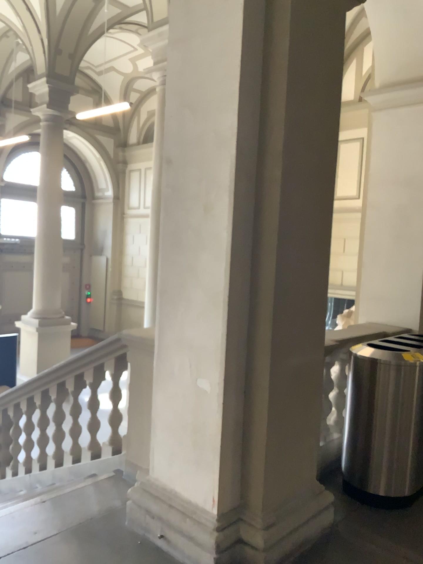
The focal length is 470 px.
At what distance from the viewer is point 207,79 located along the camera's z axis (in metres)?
2.43

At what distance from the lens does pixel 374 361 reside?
3078mm

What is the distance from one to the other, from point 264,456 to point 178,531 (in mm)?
610

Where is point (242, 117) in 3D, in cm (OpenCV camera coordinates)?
(16, -80, 238)

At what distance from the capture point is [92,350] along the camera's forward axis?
3.67m

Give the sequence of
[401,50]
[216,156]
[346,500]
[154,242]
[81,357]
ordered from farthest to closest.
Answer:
[401,50]
[81,357]
[346,500]
[154,242]
[216,156]

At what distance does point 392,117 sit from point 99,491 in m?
3.98

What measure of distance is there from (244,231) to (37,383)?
254 cm

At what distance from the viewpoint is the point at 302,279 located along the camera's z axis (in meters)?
2.59

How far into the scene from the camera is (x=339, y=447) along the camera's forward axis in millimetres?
3484

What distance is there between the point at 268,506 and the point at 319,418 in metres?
0.64

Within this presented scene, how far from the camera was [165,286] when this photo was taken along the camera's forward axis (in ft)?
8.68

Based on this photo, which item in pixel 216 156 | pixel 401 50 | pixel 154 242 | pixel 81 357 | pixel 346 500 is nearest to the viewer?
pixel 216 156

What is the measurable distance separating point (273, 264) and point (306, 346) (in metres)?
0.57

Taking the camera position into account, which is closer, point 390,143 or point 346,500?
point 346,500

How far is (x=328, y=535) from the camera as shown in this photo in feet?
8.93

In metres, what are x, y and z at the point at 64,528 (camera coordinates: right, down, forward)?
(-0.83, 1.44, 2.69)

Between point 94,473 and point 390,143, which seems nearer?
point 94,473

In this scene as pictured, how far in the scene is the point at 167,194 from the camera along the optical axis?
2658 mm

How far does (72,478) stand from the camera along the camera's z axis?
327cm

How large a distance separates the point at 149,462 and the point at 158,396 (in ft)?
1.34

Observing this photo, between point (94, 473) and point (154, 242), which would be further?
point (94, 473)

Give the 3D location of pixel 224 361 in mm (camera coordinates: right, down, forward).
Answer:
(71, 429, 2373)
